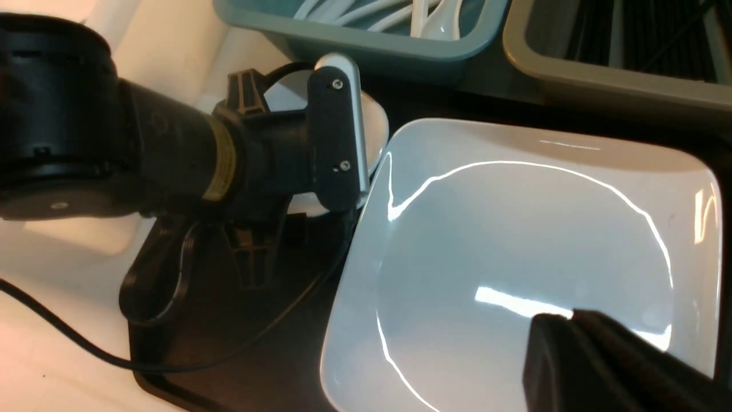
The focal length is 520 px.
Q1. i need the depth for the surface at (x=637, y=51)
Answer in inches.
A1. It's about 17.0 in away.

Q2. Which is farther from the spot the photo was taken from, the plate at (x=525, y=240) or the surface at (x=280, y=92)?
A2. The surface at (x=280, y=92) lies farther out.

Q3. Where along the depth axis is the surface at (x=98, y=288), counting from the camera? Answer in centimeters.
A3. 45.8 cm or so.

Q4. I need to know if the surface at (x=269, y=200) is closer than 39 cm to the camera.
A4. Yes.

